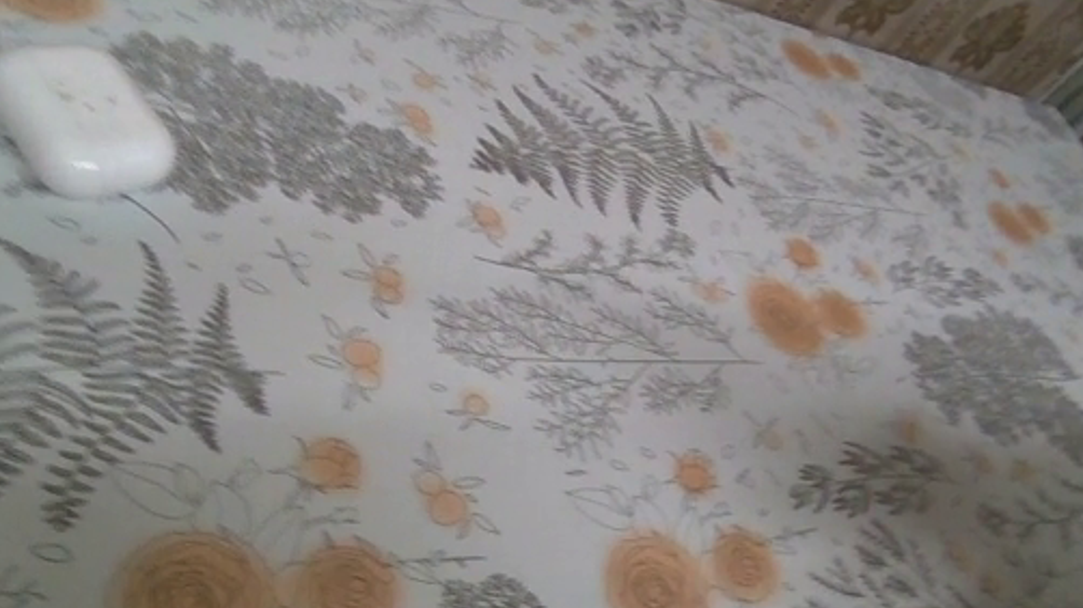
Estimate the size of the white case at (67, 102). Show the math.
Physical span ~ 5.5 cm
Endpoints: (29, 47), (129, 191)
Span in the image = sqrt((129 - 29)**2 + (191 - 47)**2) = 175 px
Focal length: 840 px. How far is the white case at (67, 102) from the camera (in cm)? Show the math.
Depth = focal length * physical span / span in the image = 840 * 5.5 / 175 = 26.4 cm
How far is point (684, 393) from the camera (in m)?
0.345
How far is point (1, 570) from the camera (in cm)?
20.5
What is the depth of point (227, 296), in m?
0.275
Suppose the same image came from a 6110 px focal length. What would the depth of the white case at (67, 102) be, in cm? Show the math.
Depth = focal length * physical span / span in the image = 6110 * 5.5 / 175 = 192.0 cm
